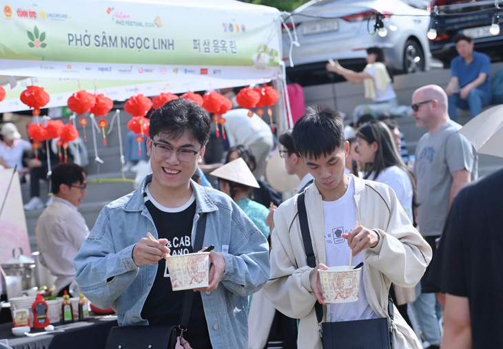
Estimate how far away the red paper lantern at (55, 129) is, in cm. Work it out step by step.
Opposite edges: (44, 127), (63, 127)
True span ≈ 21.3 cm
Span in the image = 63 - 44 = 19 px
Focal length ≈ 650 px
Depth = focal length · true span / span in the image = 650 · 21.3 / 19 = 728.7 cm
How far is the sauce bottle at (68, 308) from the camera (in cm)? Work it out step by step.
Opposite edges: (65, 290), (68, 322)
True span ≈ 23.5 cm
Span in the image = √((68 - 65)² + (322 - 290)²) = 32 px
Depth = focal length · true span / span in the image = 650 · 23.5 / 32 = 477.3 cm
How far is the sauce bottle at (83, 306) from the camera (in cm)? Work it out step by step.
Opposite edges: (81, 293), (83, 320)
True span ≈ 20.0 cm
Span in the image = √((83 - 81)² + (320 - 293)²) = 27 px
Depth = focal length · true span / span in the image = 650 · 20.0 / 27 = 481.5 cm
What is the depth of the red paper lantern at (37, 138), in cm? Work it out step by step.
Opposite edges: (27, 127), (37, 155)
True span ≈ 32.7 cm
Span in the image = √((37 - 27)² + (155 - 127)²) = 30 px
Depth = focal length · true span / span in the image = 650 · 32.7 / 30 = 708.5 cm
